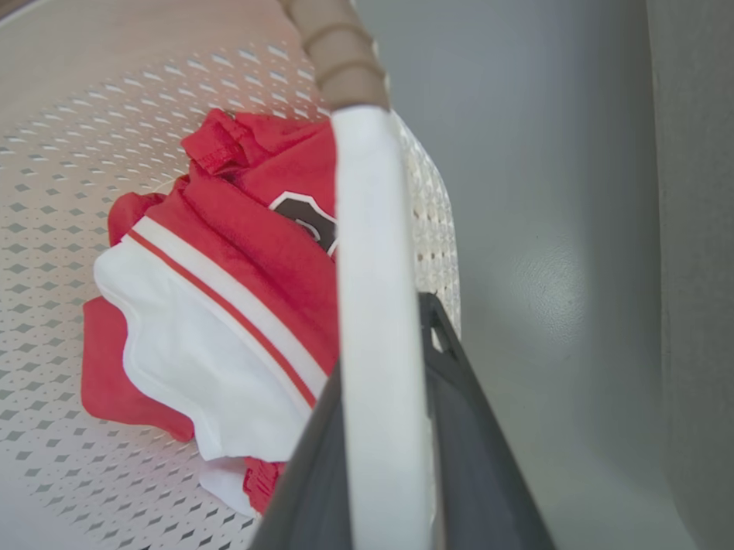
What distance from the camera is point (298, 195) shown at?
172mm

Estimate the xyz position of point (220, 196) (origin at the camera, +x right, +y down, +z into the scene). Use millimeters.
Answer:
(-65, -35, 172)

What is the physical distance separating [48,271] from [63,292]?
0.57 inches

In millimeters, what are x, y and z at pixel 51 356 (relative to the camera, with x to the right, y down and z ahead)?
(-181, 47, 221)

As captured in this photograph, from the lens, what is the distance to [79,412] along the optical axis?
8.68 inches

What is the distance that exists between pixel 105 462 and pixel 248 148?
0.193 metres

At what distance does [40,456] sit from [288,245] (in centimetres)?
18.7

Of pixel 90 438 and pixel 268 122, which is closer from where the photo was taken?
pixel 268 122

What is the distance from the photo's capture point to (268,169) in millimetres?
172

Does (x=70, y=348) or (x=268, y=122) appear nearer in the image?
(x=268, y=122)

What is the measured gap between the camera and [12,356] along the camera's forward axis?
0.688 feet

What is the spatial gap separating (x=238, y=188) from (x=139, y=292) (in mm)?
63

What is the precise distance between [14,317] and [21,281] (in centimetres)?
2.0

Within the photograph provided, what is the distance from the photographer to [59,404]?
0.218 meters

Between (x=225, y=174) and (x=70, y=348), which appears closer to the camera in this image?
(x=225, y=174)

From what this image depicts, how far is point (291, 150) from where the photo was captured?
17.3cm

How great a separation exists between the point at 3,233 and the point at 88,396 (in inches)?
3.82

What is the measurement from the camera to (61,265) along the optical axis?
0.736 feet

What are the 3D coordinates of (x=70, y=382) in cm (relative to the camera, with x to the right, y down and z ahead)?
(-17.2, 6.2, 22.3)

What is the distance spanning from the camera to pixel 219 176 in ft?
0.592

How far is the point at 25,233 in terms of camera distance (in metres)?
0.208
